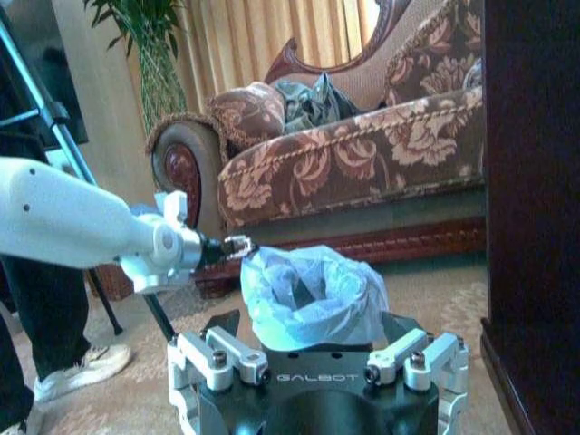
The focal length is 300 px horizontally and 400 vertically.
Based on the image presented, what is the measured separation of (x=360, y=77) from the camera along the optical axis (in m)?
1.762

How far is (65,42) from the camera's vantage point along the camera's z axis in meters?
2.225

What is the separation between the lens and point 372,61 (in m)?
1.761

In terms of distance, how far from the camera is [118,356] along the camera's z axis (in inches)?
40.34

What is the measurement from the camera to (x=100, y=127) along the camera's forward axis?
248.5 centimetres

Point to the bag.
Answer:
[308, 294]

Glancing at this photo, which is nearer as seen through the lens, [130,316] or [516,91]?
[516,91]

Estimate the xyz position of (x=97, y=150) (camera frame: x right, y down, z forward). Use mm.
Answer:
(-1634, -454, 2456)

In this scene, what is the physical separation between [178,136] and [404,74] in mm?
1084

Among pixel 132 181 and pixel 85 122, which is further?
pixel 132 181

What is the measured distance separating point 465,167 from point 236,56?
2228 mm

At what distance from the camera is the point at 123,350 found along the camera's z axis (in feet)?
3.409

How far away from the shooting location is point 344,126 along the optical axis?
3.287ft

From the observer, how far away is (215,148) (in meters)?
1.219

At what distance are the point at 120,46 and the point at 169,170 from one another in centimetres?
207.8

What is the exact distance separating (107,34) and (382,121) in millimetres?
2686

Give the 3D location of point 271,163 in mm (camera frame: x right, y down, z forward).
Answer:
(-76, -161, 1063)

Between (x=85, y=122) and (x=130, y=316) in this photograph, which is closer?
(x=130, y=316)
